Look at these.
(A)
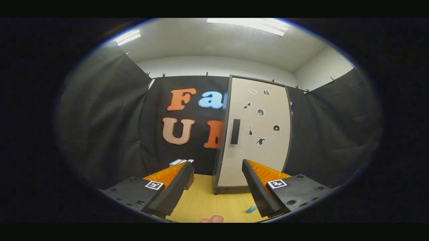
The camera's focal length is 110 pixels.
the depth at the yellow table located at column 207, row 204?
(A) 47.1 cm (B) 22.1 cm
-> (A) 47.1 cm
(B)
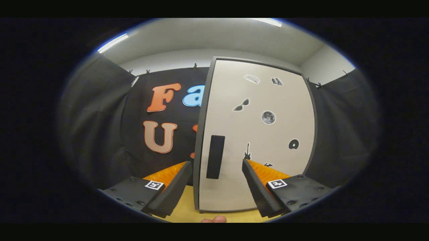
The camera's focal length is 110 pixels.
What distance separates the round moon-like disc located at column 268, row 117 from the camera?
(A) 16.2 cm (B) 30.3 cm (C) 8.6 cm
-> (B) 30.3 cm
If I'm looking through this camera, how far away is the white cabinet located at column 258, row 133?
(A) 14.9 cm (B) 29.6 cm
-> (B) 29.6 cm
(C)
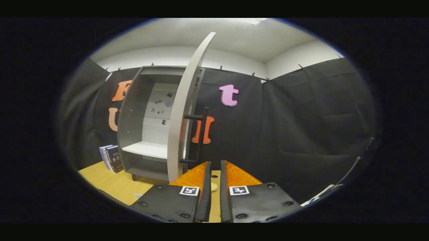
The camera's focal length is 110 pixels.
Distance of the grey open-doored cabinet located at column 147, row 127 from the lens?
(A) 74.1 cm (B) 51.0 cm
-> (A) 74.1 cm
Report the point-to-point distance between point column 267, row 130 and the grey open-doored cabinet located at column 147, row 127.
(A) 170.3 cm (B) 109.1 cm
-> (B) 109.1 cm
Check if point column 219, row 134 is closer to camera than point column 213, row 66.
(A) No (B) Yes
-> (B) Yes
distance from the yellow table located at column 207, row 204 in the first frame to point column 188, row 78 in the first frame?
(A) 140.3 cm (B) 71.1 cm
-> (A) 140.3 cm
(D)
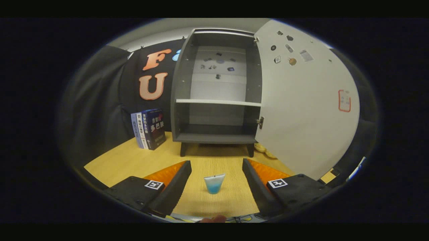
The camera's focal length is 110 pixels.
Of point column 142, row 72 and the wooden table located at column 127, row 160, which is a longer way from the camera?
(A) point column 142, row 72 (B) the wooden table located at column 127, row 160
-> (A) point column 142, row 72
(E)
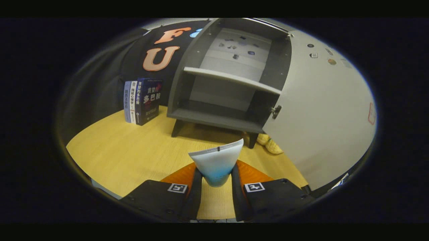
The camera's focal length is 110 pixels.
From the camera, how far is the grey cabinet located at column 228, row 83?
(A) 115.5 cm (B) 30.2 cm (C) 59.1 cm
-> (C) 59.1 cm
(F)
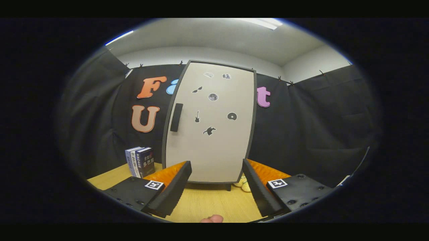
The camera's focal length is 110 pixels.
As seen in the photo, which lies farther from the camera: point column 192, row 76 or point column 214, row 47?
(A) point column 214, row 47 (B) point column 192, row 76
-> (A) point column 214, row 47
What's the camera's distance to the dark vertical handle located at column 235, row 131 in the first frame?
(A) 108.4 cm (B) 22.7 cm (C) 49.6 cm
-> (C) 49.6 cm
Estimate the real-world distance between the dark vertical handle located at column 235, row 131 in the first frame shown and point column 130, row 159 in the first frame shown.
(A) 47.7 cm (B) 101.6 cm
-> (B) 101.6 cm
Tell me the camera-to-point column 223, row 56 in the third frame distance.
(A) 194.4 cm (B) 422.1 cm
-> (A) 194.4 cm
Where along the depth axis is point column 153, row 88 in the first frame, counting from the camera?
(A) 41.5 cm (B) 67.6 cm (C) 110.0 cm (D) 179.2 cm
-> (C) 110.0 cm
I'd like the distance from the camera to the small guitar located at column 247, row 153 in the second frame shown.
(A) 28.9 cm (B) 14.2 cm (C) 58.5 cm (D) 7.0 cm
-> (A) 28.9 cm
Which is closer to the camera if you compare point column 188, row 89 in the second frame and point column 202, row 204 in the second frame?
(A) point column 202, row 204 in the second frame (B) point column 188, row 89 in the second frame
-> (A) point column 202, row 204 in the second frame
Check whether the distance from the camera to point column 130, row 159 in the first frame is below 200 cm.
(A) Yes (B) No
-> (A) Yes
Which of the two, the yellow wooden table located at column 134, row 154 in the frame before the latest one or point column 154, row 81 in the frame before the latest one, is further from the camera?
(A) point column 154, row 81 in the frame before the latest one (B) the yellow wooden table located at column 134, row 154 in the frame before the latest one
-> (A) point column 154, row 81 in the frame before the latest one
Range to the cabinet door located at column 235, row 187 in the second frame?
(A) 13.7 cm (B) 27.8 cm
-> (B) 27.8 cm
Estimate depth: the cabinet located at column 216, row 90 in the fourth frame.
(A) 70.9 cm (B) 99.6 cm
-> (A) 70.9 cm
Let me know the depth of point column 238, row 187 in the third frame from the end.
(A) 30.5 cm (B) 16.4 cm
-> (A) 30.5 cm
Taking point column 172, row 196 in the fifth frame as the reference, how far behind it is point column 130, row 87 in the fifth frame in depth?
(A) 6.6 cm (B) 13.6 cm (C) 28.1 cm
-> (C) 28.1 cm
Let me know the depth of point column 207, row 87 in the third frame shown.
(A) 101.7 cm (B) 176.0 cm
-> (A) 101.7 cm
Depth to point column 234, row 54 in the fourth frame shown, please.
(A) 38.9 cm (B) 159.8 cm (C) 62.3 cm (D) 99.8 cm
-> (C) 62.3 cm
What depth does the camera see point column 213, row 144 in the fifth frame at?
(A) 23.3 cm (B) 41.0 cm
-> (B) 41.0 cm
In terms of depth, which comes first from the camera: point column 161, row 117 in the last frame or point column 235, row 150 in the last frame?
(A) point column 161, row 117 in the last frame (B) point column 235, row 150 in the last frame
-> (B) point column 235, row 150 in the last frame
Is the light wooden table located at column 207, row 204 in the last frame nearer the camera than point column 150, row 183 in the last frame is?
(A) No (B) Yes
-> (A) No
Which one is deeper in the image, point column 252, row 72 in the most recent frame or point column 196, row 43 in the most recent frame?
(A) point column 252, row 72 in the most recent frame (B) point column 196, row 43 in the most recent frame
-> (B) point column 196, row 43 in the most recent frame
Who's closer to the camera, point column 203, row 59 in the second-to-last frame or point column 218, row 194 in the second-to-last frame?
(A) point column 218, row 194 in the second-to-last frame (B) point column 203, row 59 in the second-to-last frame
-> (A) point column 218, row 194 in the second-to-last frame
